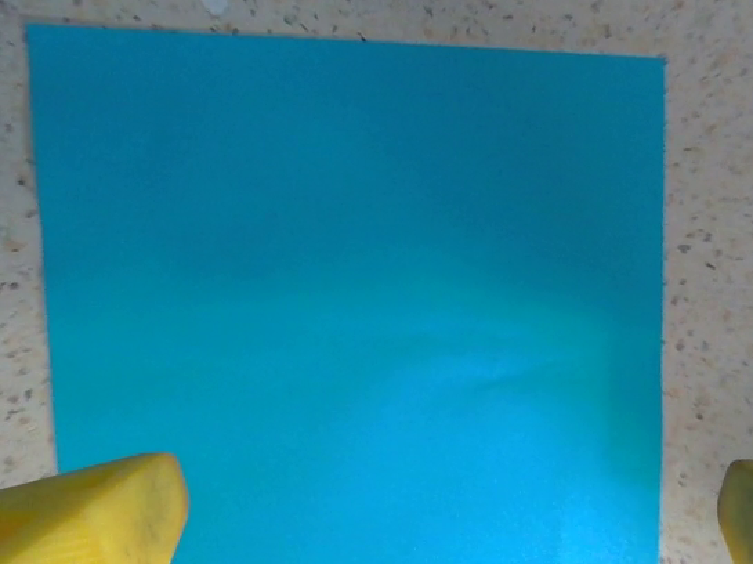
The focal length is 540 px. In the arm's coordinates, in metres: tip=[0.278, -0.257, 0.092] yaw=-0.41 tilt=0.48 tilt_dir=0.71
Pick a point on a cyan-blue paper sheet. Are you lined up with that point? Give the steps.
Cyan-blue paper sheet: at (354, 275)
Where the gripper would land: (394, 385)
Error right in the picture ≈ -0.013 m
Error up in the picture ≈ 0.035 m
Picture right, in the arm's axes = (cos(yaw), sin(yaw)) = (cos(-0.41), sin(-0.41)) = (0.917, -0.399)
Picture up, in the arm's axes = (-sin(yaw), cos(yaw)) = (0.399, 0.917)
Move = error right * picture right + error up * picture up = -0.013 * (0.917, -0.399) + 0.035 * (0.399, 0.917) = (0.002, 0.037) m
Target = tip + move = (0.278, -0.257) + (0.002, 0.037) = (0.280, -0.220) m
Length of the move = sqrt(0.002^2 + 0.037^2) = 0.037 m
Lined up (within 0.02 m)? 0.037 >= 0.02, so no
